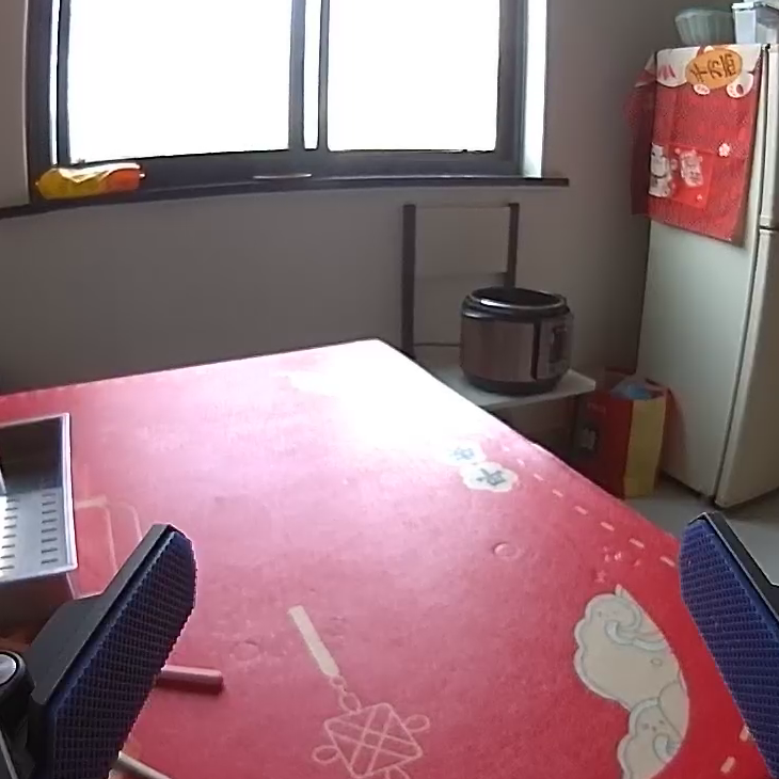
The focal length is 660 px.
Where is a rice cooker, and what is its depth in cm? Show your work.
Pixel: (515, 336)
Opposite edges: (460, 340), (570, 340)
Size in pixels = 570 − 460 = 110 px
Real size ≈ 26.6 cm
Distance from the camera = focal length × real size / size in pixels = 660 × 26.6 / 110 = 159.6 cm
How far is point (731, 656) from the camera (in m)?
0.089
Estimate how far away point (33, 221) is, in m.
1.288
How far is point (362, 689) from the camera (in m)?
0.345
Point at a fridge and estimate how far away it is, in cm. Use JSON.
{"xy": [741, 321], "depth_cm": 169.2}
